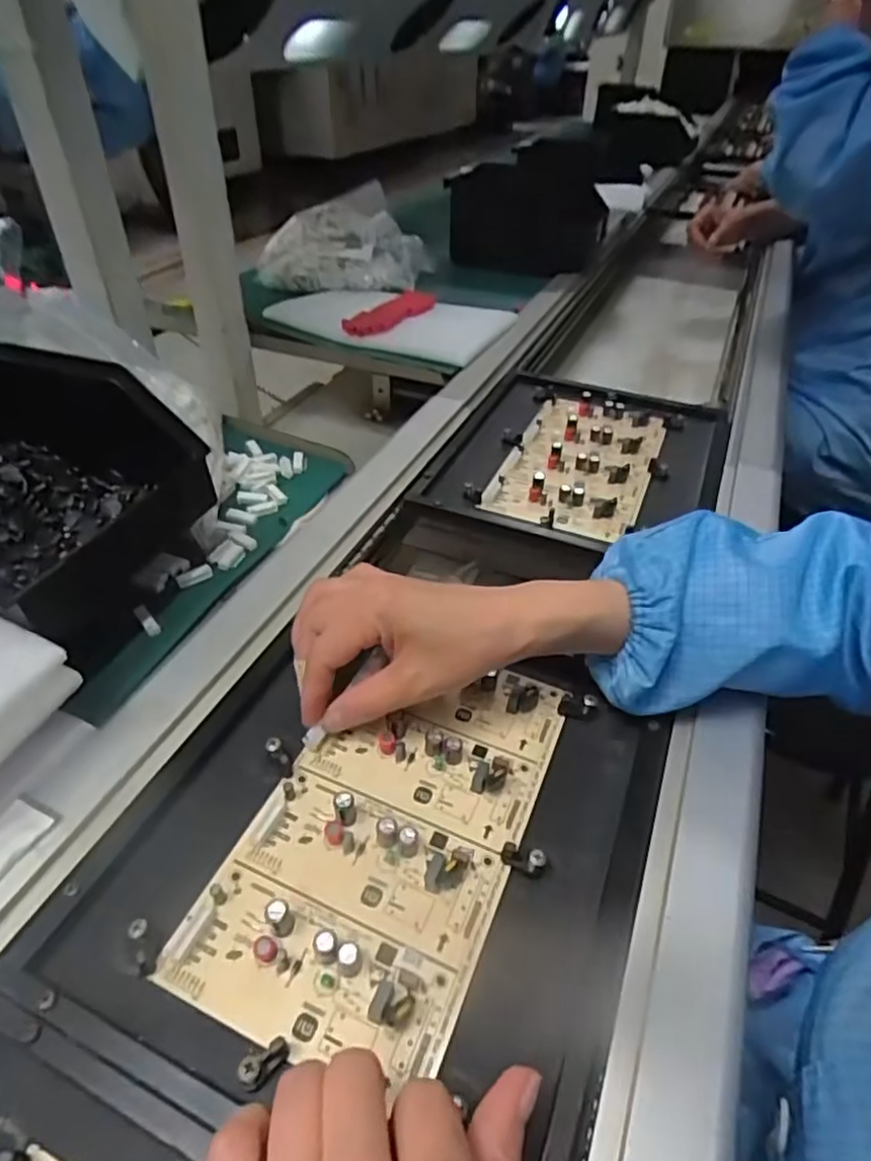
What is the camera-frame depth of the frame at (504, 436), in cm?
60.6
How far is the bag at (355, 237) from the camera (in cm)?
95.1
